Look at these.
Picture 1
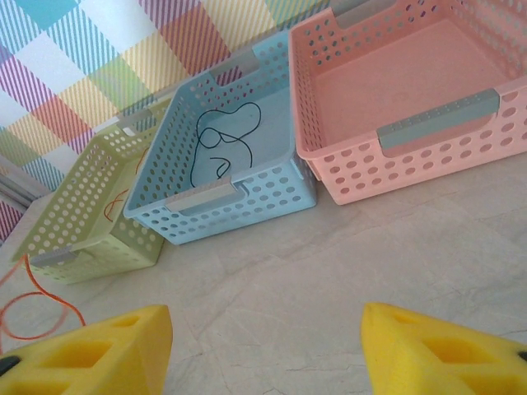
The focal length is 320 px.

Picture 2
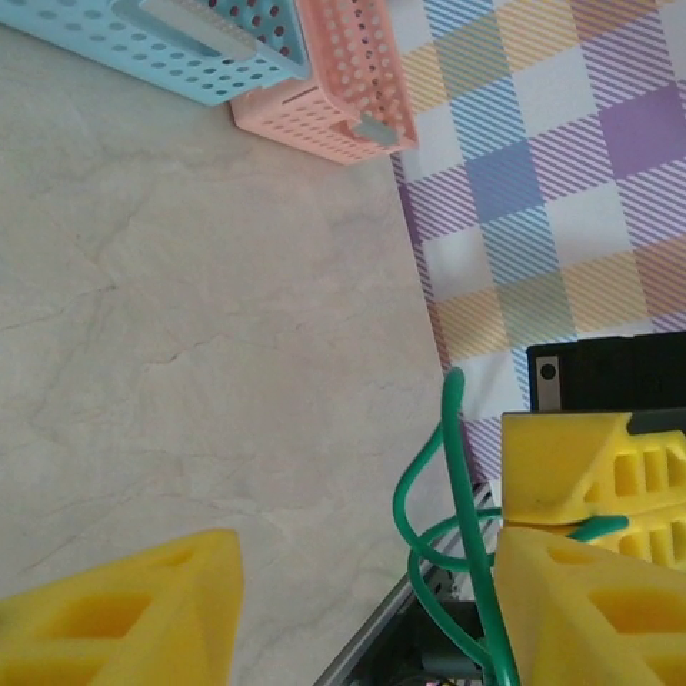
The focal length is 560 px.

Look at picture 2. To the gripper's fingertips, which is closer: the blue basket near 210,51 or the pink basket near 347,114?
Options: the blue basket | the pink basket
the blue basket
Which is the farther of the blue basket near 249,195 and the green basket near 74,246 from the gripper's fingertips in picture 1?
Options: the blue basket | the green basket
the green basket
